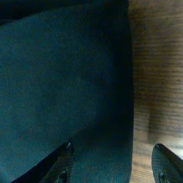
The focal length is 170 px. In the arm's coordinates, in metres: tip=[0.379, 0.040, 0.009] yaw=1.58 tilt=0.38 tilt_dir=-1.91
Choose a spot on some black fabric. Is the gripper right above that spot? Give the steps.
Black fabric: at (37, 86)
Spot straight below the gripper: (120, 138)
Gap right in the picture ≈ -0.059 m
Gap up in the picture ≈ 0.030 m
Picture right, in the arm's axes = (cos(yaw), sin(yaw)) = (cos(1.58), sin(1.58)) = (-0.009, 1.000)
Picture up, in the arm's axes = (-sin(yaw), cos(yaw)) = (-1.000, -0.009)
Move = gap right × picture right + gap up × picture up = -0.059 × (-0.009, 1.000) + 0.030 × (-1.000, -0.009) = (-0.029, -0.059) m
Target = tip + move = (0.379, 0.040) + (-0.029, -0.059) = (0.350, -0.019) m
Length of the move = √((-0.029)² + (-0.059)²) = 0.066 m
Lined up (within 0.02 m)? 0.066 ≥ 0.02, so no
